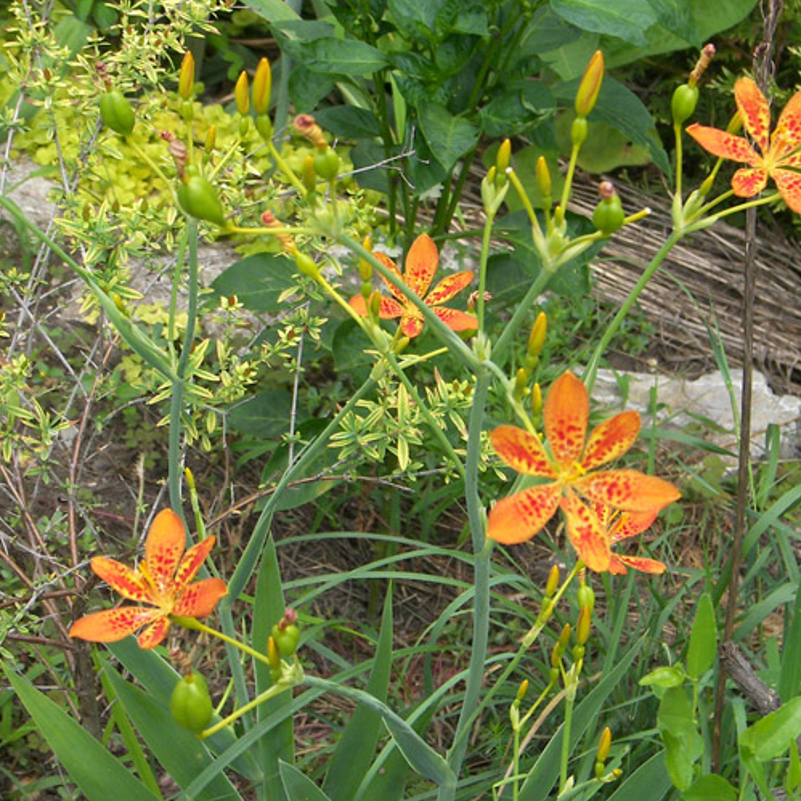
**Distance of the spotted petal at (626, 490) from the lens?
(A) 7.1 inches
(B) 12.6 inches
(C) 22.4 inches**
C

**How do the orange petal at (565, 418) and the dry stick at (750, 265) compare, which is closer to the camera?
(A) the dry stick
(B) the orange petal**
B

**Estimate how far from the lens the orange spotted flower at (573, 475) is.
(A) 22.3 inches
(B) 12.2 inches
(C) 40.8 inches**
A

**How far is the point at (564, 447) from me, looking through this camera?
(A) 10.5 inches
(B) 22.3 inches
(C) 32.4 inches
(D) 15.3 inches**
B

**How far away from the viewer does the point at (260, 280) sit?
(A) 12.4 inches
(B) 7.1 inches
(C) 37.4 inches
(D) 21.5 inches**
C

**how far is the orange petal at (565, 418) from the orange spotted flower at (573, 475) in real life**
0.7 inches

